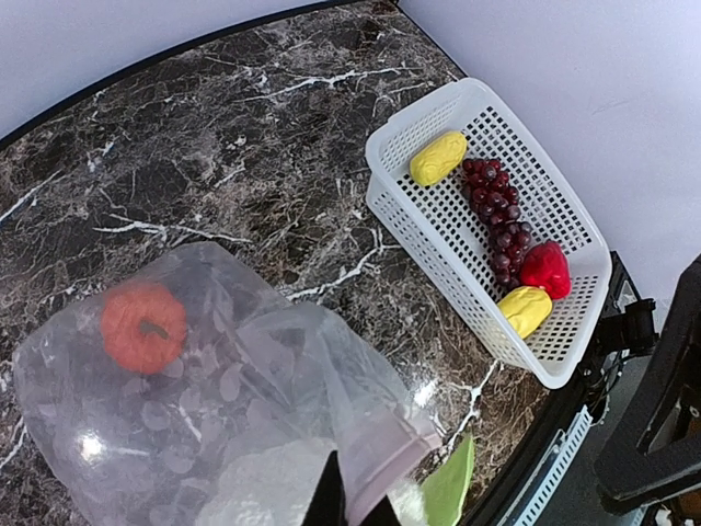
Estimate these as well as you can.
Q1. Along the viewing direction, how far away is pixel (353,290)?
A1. Roughly 41 cm.

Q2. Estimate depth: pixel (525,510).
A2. Roughly 41 cm.

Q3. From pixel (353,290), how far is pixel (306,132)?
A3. Roughly 21 cm.

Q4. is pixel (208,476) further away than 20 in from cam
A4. No.

